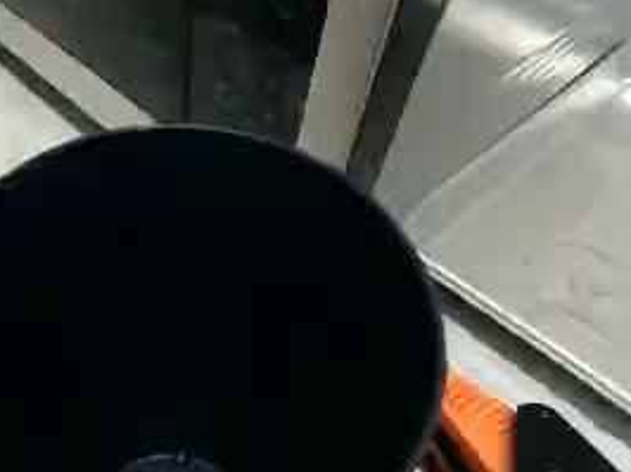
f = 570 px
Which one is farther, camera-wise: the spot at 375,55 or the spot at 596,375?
The spot at 596,375.

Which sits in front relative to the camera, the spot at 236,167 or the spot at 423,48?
The spot at 236,167.

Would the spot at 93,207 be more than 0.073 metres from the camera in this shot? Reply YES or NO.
YES.

